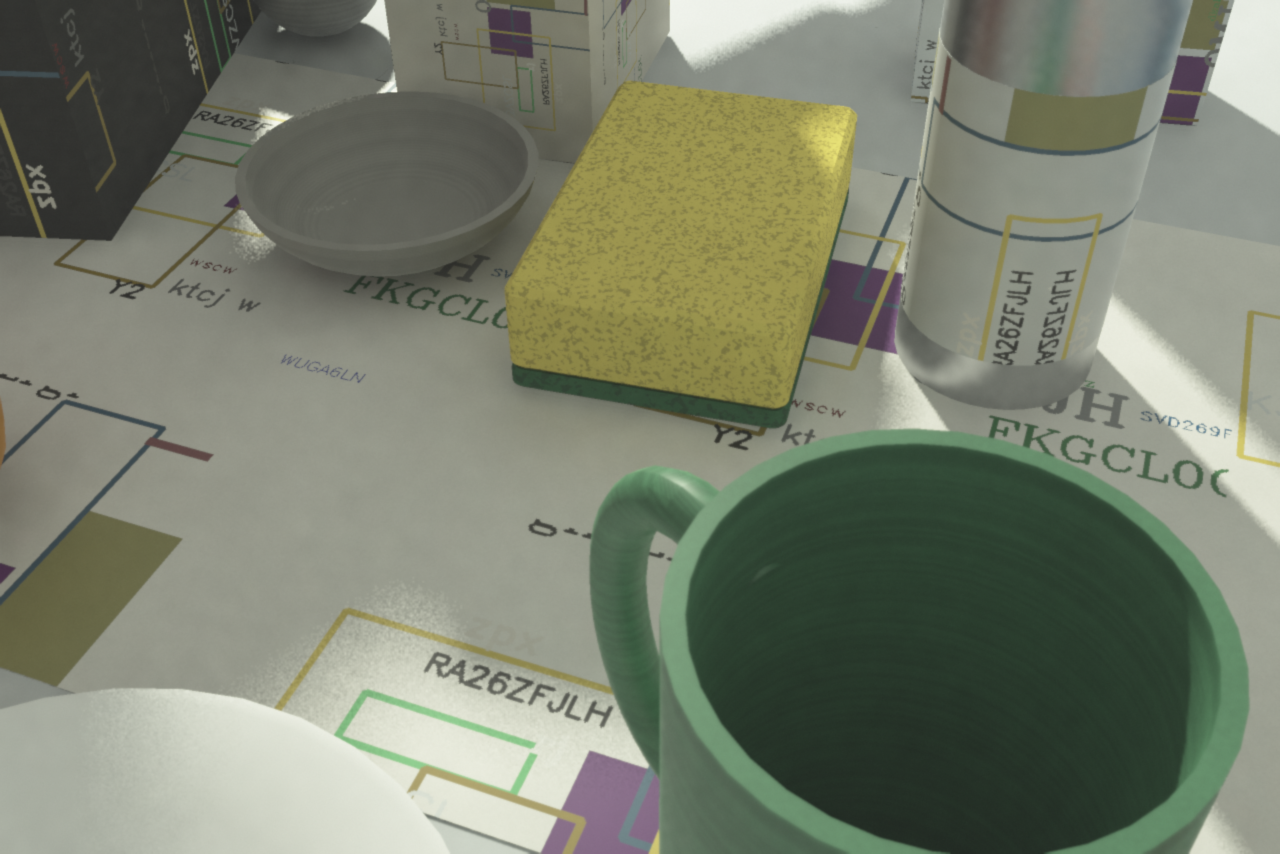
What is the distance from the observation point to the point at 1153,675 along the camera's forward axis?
0.18 meters

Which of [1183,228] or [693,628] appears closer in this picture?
[693,628]

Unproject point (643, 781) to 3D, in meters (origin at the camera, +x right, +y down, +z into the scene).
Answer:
(0.001, 0.071, 0.272)

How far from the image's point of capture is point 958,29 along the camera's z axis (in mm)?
303

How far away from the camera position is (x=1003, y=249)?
323 millimetres

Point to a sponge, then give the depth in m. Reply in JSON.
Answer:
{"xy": [685, 254], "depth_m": 0.351}

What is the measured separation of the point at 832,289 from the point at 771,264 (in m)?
0.05

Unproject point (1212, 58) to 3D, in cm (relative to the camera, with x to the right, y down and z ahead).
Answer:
(18.7, -12.0, 44.5)

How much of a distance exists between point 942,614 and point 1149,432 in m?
0.17

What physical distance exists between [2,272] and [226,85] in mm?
121

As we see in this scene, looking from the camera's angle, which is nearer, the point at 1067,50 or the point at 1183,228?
the point at 1067,50

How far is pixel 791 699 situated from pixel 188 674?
0.472ft

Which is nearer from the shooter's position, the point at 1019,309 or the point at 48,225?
the point at 1019,309

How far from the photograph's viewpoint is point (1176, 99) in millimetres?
456

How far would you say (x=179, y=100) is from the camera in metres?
0.46

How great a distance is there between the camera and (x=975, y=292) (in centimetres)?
33.4

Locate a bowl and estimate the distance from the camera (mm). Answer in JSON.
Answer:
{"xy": [388, 181], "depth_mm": 432}

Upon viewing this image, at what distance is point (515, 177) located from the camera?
41.4cm

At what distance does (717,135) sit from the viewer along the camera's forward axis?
1.298 feet
